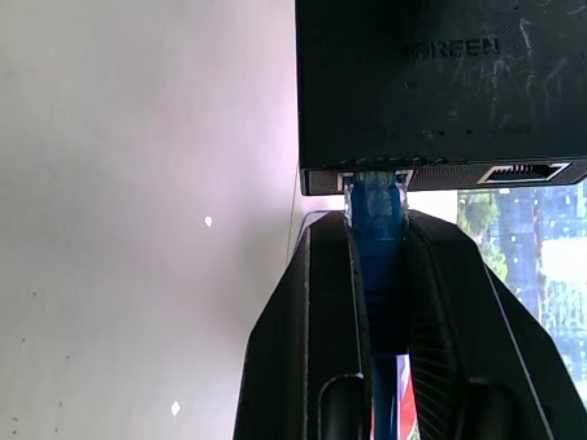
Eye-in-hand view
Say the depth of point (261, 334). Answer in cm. 6.8 cm
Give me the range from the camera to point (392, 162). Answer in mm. 83 mm
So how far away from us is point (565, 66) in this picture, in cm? 8.5 cm
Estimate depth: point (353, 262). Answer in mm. 78 mm
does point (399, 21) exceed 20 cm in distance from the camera nope
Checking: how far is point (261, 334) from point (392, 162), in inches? 1.4 in
